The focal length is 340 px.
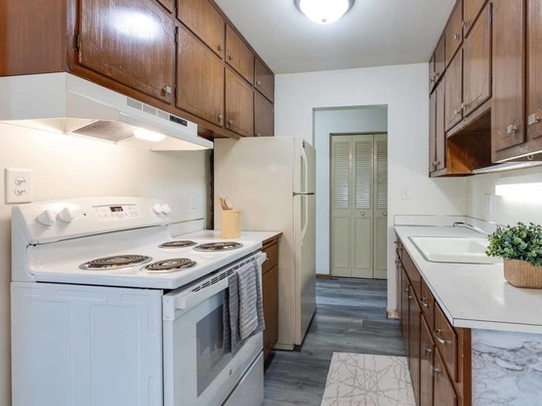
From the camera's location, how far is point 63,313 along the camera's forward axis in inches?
47.1

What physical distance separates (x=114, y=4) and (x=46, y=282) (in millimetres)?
1066

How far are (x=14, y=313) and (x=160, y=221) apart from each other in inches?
31.5

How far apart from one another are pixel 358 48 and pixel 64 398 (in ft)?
9.38

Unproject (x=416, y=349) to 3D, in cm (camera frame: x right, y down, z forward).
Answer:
(76, 77, 174)

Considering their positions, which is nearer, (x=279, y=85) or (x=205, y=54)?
(x=205, y=54)

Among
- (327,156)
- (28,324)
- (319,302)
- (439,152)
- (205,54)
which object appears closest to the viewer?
(28,324)

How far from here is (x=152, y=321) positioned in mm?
1119

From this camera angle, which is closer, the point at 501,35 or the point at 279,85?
the point at 501,35

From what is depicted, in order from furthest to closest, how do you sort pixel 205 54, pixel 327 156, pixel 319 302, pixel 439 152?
pixel 327 156, pixel 319 302, pixel 439 152, pixel 205 54

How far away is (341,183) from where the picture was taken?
15.4 feet

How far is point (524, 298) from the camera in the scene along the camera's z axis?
1.04m

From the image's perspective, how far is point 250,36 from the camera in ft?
8.61

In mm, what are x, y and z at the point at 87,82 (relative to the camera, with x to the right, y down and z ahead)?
(-635, -419, 1216)

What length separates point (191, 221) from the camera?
2.57m

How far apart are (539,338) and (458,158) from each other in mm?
1731

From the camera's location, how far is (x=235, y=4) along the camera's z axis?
7.21 feet

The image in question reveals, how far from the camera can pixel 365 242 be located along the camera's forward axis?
4631mm

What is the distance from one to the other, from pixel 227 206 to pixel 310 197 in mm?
813

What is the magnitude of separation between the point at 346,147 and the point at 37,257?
13.1ft

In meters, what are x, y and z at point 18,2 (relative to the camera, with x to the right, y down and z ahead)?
(-0.85, -0.68, 1.20)

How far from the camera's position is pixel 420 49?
9.01ft

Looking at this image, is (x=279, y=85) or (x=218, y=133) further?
(x=279, y=85)
